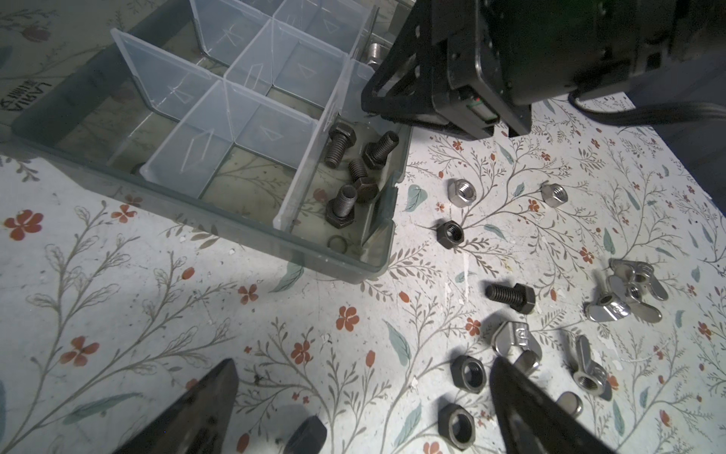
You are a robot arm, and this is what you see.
(1) By how much should the gripper move forward to bring its tips level with the black screw at pixel (510, 297)?
A: 154 mm B: 102 mm C: 68 mm
Solution: B
(2) Does the black screw at pixel (510, 297) sit on the left-hand side of the gripper in this picture?
A: No B: Yes
Solution: A
